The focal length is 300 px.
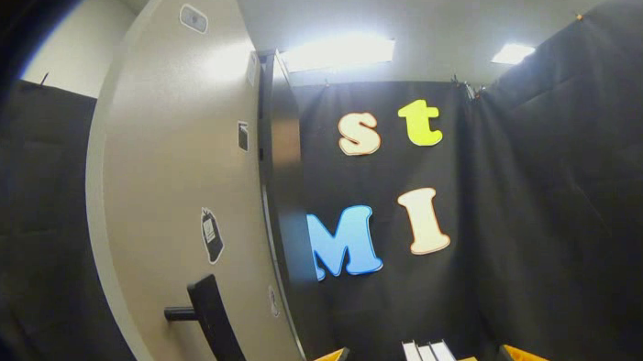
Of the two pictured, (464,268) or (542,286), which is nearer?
(542,286)

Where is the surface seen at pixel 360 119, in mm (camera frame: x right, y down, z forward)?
(160, -314, 1300)

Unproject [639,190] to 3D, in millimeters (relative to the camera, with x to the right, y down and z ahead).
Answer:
(703, -12, 366)

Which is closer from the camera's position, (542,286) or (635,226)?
(635,226)

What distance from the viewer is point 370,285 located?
0.936m

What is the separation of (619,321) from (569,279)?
0.750ft

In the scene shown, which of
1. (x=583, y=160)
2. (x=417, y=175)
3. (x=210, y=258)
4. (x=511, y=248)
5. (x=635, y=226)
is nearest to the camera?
(x=210, y=258)

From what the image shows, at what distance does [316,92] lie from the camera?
140.8 centimetres

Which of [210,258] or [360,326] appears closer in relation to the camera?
[210,258]

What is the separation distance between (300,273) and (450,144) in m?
0.969

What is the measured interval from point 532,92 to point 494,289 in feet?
2.685

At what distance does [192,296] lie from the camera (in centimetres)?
12.6

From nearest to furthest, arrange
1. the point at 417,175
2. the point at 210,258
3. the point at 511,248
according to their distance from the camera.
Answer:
the point at 210,258 → the point at 511,248 → the point at 417,175

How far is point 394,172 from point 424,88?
592 millimetres

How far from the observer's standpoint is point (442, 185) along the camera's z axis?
1097 millimetres

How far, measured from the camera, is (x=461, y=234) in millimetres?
993

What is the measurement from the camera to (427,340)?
2.752 ft

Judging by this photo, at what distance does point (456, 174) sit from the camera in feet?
3.654

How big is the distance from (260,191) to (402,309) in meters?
0.743

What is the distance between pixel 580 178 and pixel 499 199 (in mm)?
371

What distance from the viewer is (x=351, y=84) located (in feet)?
4.644

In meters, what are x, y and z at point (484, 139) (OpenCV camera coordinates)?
(0.656, -0.213, 1.066)

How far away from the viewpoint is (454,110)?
4.185 feet
